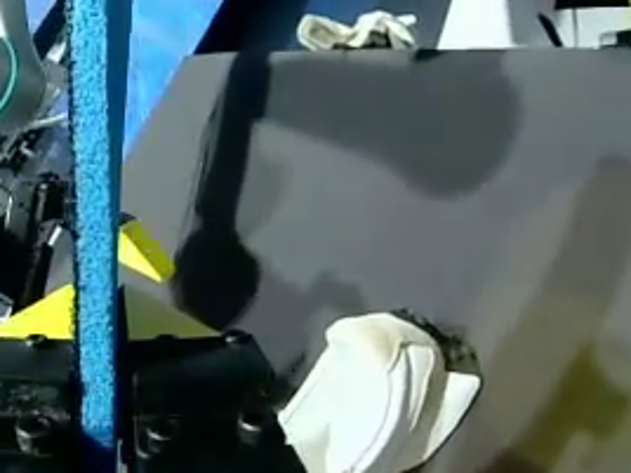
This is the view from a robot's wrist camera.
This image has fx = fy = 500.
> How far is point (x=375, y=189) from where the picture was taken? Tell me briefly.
The camera sees point (x=375, y=189) at a depth of 48.7 cm.
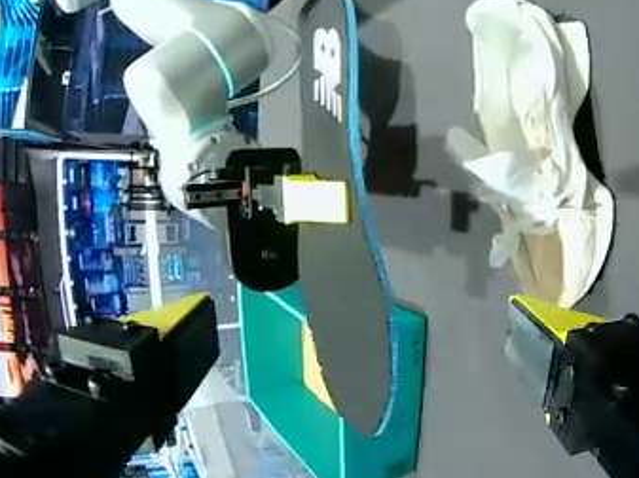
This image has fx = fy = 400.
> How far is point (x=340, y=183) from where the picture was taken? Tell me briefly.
The camera sees point (x=340, y=183) at a depth of 20.6 cm.
